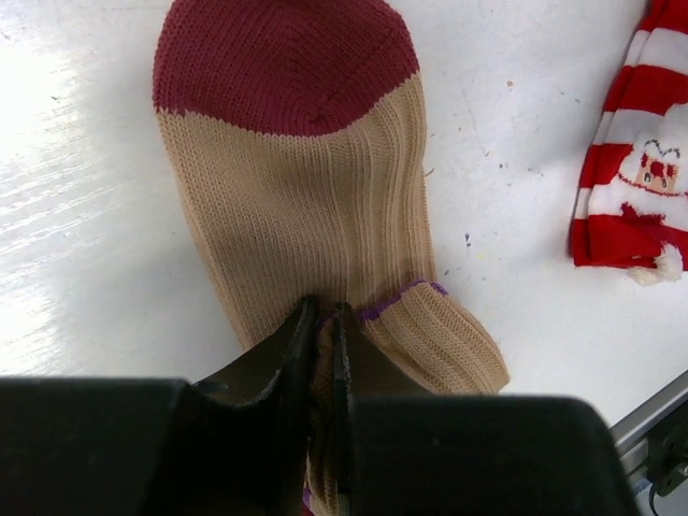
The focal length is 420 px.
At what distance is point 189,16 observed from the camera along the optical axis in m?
0.10

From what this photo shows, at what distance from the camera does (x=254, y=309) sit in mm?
133

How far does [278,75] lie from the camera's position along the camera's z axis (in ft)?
0.37

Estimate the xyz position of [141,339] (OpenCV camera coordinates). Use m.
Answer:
(-0.064, 0.025, 0.134)

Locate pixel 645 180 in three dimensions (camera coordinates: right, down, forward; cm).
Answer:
(14.4, -3.8, 19.8)

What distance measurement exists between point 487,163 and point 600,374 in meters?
0.17

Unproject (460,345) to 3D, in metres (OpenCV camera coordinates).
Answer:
(0.042, 0.030, 0.149)

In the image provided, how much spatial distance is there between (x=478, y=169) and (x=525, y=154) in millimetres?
25

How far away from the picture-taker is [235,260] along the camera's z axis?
0.12 m

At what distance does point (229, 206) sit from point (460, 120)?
3.72 inches

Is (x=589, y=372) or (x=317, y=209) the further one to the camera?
(x=589, y=372)

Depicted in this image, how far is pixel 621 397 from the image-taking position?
27.1cm

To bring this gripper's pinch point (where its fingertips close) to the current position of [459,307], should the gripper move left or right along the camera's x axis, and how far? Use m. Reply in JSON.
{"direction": "right", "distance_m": 0.048}

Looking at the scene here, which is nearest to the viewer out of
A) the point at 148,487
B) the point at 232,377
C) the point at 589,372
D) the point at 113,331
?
the point at 148,487

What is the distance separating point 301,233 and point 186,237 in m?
0.04

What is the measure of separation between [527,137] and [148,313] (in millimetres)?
160

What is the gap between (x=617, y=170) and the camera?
190 millimetres

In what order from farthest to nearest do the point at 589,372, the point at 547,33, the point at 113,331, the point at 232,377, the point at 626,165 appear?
the point at 589,372, the point at 626,165, the point at 547,33, the point at 113,331, the point at 232,377

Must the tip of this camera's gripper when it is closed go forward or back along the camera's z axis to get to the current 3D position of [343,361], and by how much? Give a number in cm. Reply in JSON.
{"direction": "back", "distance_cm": 5.6}

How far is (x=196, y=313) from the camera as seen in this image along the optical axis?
139 millimetres

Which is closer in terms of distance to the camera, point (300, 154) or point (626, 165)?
point (300, 154)

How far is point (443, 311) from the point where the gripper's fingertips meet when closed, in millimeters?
42

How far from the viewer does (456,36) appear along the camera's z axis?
0.483 feet

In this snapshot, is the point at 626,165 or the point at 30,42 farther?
the point at 626,165

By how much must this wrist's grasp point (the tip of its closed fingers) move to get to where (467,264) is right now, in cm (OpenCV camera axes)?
(5.9, -1.6, 3.2)

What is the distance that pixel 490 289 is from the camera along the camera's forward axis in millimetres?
191

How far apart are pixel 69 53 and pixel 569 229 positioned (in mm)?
206
